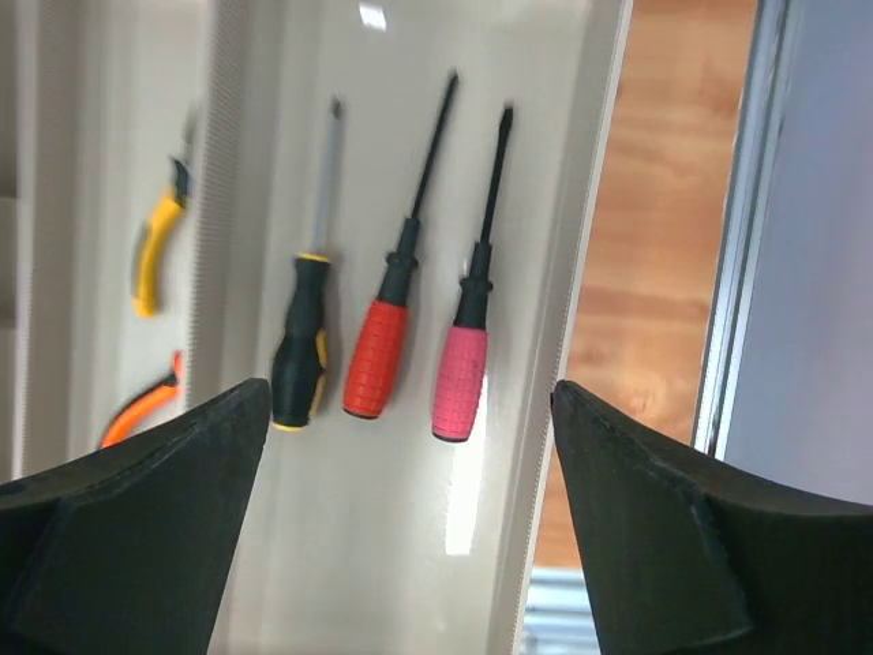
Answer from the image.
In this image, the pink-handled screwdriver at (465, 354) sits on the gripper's right.
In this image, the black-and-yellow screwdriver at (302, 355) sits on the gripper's left.
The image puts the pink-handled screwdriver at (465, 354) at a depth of 0.250 m.
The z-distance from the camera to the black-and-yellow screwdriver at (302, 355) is 0.248 m.
